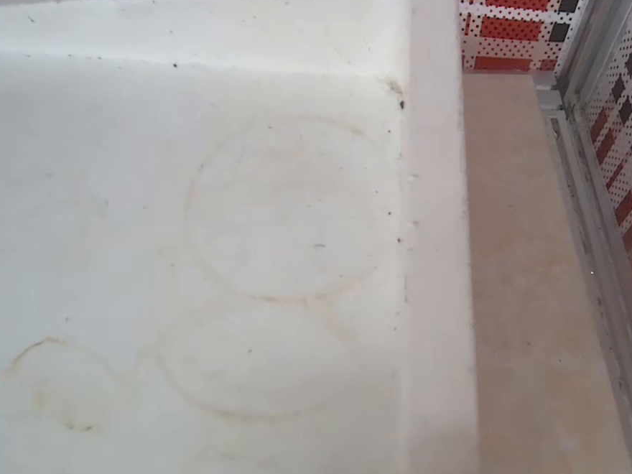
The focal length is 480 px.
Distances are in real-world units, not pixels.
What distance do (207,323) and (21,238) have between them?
0.062 metres

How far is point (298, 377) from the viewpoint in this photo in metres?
0.124

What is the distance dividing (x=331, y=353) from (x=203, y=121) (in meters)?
0.088

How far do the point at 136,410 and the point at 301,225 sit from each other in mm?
60

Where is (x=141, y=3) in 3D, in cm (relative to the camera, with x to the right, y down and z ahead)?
(-5.3, -7.0, 17.7)

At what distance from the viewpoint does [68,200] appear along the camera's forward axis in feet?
0.539

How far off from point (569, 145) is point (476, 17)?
0.167m

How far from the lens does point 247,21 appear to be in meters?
0.171

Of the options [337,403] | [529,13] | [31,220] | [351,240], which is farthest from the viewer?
[529,13]

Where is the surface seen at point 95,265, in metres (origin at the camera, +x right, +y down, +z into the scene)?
(-0.058, 0.008, 0.151)

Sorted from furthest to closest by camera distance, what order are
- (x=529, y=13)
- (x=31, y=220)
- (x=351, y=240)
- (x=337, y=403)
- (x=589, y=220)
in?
(x=529, y=13) > (x=589, y=220) > (x=31, y=220) > (x=351, y=240) > (x=337, y=403)

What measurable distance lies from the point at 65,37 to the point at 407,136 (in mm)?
131

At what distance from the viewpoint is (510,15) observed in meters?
0.508

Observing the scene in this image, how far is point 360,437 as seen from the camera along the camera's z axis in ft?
0.374

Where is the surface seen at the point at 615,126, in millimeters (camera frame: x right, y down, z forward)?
(332, -116, 484)

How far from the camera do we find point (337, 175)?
152 millimetres

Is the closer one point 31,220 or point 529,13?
point 31,220

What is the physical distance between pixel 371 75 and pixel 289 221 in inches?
2.28

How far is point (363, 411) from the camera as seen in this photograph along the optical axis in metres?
0.117

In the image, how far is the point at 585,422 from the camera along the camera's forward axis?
34.7cm

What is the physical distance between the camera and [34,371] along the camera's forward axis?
13.9 centimetres

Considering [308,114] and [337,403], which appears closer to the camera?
[337,403]
